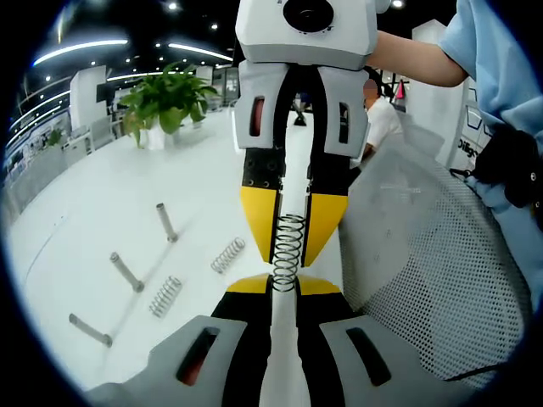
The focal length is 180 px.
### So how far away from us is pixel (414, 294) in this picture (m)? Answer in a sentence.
Measured from the camera, pixel (414, 294) is 0.125 m away.

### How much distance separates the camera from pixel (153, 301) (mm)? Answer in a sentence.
Looking through the camera, pixel (153, 301) is about 133 mm away.

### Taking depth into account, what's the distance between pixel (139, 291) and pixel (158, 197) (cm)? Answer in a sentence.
In the real scene, pixel (139, 291) and pixel (158, 197) are separated by 20.3 cm, point to point.

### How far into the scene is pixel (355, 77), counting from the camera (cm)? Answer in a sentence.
Pixel (355, 77) sits 8.5 cm from the camera.

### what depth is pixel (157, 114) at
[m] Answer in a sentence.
Pixel (157, 114) has a depth from the camera of 0.409 m.

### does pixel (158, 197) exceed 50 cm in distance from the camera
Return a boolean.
false

